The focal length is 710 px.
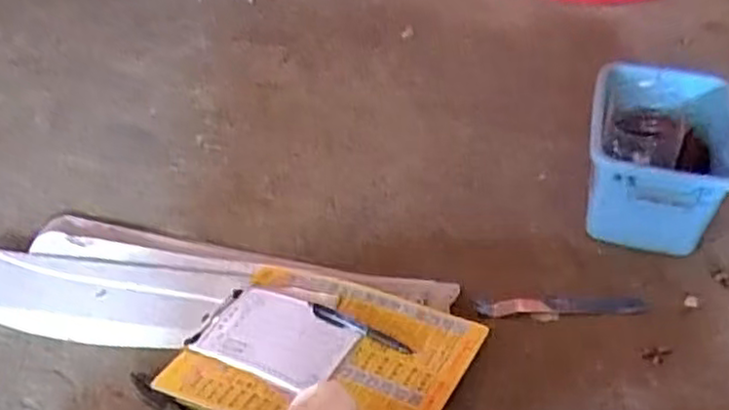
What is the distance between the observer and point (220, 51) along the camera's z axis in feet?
4.216

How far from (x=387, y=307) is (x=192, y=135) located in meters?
0.528

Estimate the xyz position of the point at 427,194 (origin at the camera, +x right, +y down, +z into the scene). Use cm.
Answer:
(9.4, -1.5, 105.8)

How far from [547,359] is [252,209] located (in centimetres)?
46.2

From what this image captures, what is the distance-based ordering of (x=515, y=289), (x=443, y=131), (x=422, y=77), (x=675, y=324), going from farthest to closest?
(x=422, y=77) → (x=443, y=131) → (x=515, y=289) → (x=675, y=324)

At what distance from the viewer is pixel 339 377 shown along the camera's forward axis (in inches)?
28.20

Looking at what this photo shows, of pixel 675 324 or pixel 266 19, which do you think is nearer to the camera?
pixel 675 324

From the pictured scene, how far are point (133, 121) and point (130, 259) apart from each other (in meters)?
0.310

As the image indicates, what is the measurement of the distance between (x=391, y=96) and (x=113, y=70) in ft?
1.579

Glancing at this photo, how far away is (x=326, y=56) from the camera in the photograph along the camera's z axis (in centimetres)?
130.1

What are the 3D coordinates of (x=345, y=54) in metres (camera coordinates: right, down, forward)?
(-0.035, -0.277, 1.304)

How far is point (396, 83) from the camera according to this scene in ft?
4.093

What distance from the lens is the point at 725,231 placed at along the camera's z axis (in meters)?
1.015

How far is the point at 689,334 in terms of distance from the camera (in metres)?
0.901

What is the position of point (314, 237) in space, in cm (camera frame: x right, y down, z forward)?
(-7.3, 4.8, 103.1)

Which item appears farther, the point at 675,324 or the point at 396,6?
the point at 396,6

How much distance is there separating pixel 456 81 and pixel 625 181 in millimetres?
508

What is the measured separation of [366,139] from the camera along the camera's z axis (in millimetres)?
1155

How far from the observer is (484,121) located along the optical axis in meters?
1.193

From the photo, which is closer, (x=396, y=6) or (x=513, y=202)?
(x=513, y=202)

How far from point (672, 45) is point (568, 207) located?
0.594m

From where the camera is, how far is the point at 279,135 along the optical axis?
1157mm

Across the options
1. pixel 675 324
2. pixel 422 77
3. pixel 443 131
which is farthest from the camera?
pixel 422 77
